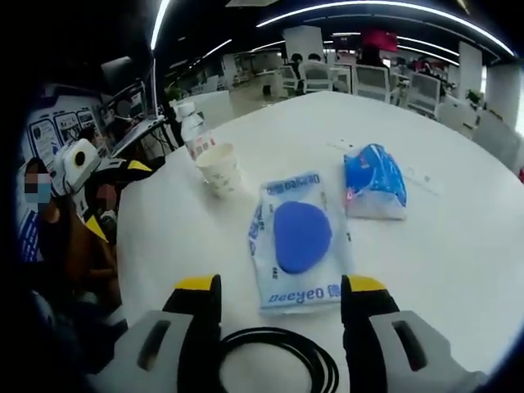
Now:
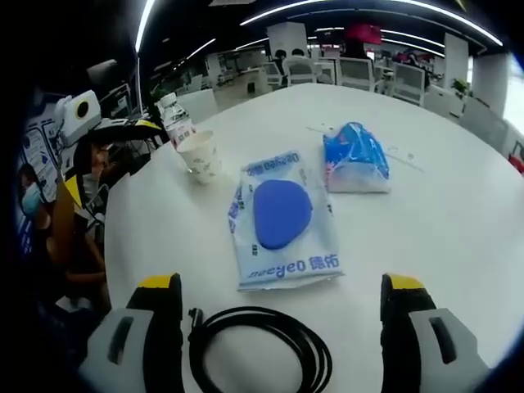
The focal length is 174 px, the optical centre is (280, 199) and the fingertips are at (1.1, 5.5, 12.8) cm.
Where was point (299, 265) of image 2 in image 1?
[318, 293]
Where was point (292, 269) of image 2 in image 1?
[312, 296]
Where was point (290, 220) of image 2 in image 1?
[310, 246]
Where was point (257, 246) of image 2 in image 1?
[277, 270]
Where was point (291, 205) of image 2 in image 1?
[311, 230]
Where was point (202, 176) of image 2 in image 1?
[221, 191]
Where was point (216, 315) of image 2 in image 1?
[235, 333]
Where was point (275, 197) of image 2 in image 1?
[296, 220]
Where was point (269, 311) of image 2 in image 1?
[287, 332]
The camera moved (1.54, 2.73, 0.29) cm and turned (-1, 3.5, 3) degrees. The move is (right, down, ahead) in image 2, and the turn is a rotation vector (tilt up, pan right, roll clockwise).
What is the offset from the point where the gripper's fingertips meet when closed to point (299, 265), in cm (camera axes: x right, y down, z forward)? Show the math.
In image 1: (318, 293)
Lens distortion: too large to triangulate
Depth by eye: about 15.2 cm
Right of the camera: about 1.8 cm
Down from the camera: about 6.2 cm
Offset = (right, down, depth) - fingertips = (1.8, 6.2, 15.2) - (1.1, 5.5, 12.8) = (0.7, 0.7, 2.4) cm
Would the fingertips close on that exact spot? no
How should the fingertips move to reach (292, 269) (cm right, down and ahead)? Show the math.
In image 1: (312, 296)
Lens distortion: too large to triangulate
Depth by eye: about 15.0 cm
Right of the camera: about 1.1 cm
Down from the camera: about 6.5 cm
Offset = (right, down, depth) - fingertips = (1.1, 6.5, 15.0) - (1.1, 5.5, 12.8) = (0.0, 1.0, 2.2) cm
Would the fingertips close on that exact spot? no
